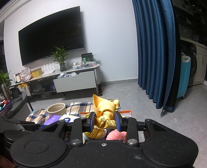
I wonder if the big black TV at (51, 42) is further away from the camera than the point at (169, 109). yep
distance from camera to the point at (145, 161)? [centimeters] 3.8 cm
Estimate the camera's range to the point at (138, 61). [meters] 1.522 m
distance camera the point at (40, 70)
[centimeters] 154.0 cm
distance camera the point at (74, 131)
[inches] 2.8 in
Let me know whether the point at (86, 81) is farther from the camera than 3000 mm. nope
